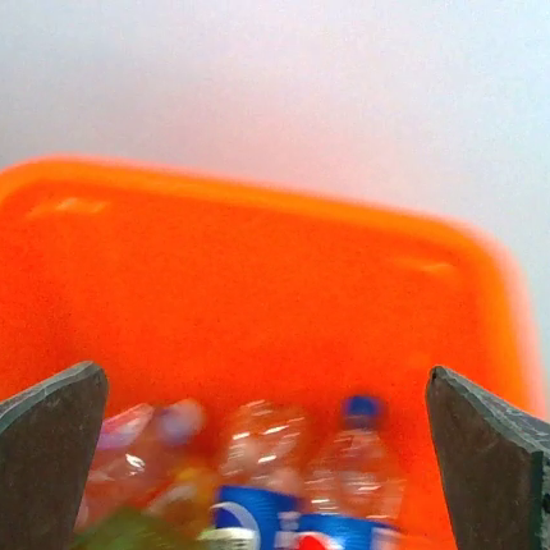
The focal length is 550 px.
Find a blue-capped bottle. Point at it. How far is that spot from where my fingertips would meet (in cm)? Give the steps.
Where the fingertips would meet: pixel (265, 375), depth ≈ 14.9 cm
Blue-capped bottle: pixel (354, 482), depth ≈ 37.0 cm
Ahead = object depth - fingertip depth = 37.0 - 14.9 = 22.1 cm
Right of the fingertips ≈ 5.1 cm
Down from the fingertips ≈ 9.8 cm
Straight-line distance = sqrt(ahead^2 + right^2 + down^2) = sqrt(22.1^2 + 5.1^2 + 9.8^2) = 24.7 cm
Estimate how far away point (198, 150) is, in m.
0.430
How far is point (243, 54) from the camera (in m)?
0.367
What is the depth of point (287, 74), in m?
0.373
